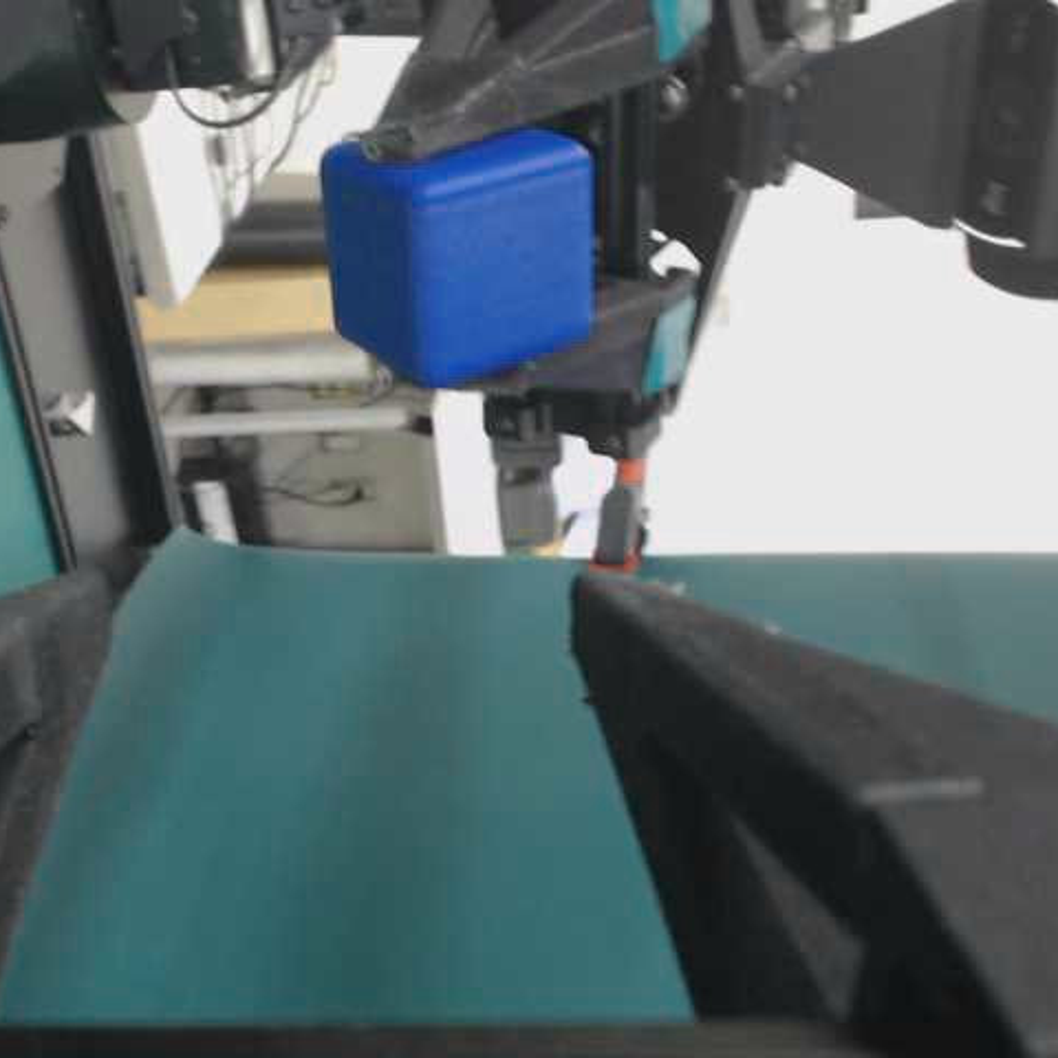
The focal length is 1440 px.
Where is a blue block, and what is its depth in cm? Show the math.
Position in the image: (461, 247)
Edge pixels: (331, 270), (593, 250)
Size in pixels = sqrt((593 - 331)^2 + (270 - 250)^2) = 263 px
Real size ≈ 5.0 cm
Depth = focal length * real size / size in pixels = 1440 * 5.0 / 263 = 27.4 cm
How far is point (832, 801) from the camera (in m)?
0.09
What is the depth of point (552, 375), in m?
0.30
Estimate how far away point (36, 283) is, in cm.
73.2
